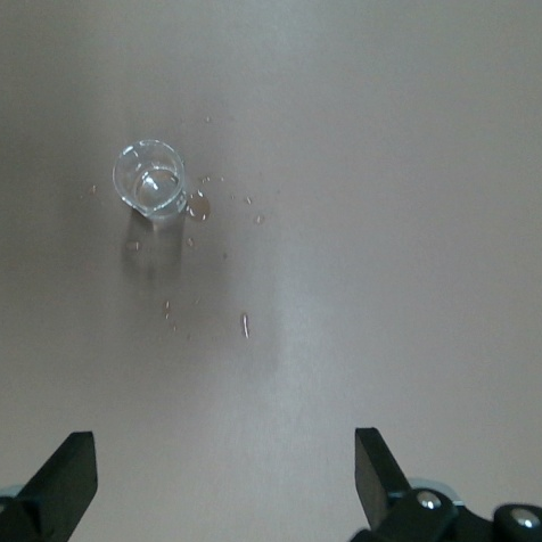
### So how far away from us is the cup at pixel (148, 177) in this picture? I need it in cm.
I'd say 37.4 cm.

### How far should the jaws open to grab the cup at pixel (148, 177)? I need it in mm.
Close to 59 mm.

